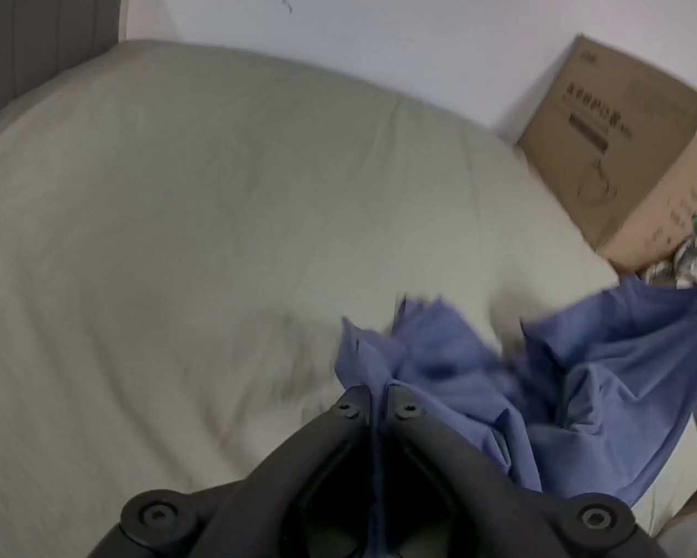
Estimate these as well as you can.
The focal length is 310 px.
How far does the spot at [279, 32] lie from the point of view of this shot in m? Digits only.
0.745
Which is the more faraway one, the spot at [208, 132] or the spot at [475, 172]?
spot at [475, 172]
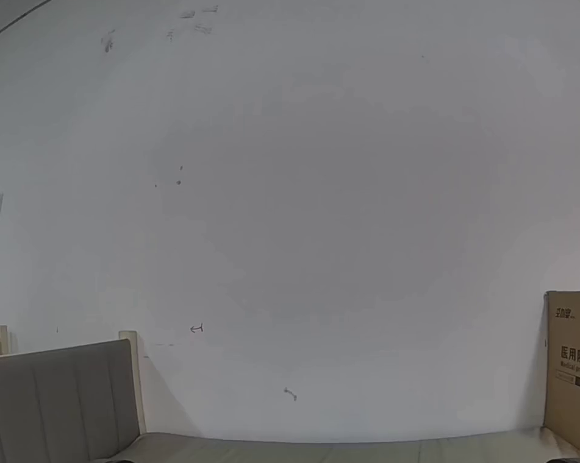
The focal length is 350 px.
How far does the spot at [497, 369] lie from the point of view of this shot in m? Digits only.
0.955
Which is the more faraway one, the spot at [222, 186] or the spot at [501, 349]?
spot at [222, 186]
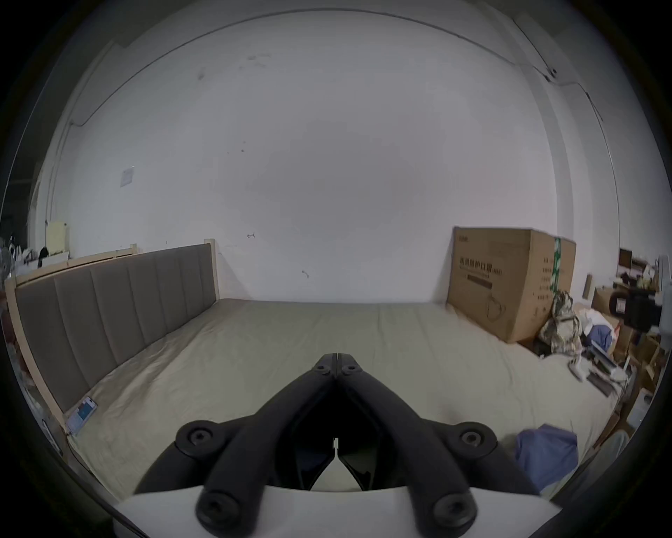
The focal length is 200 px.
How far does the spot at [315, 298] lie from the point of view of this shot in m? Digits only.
1.178
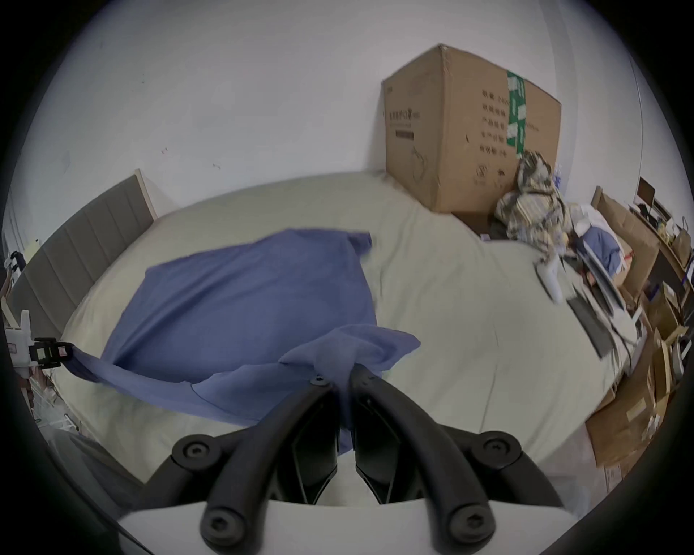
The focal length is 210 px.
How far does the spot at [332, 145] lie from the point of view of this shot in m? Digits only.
0.907
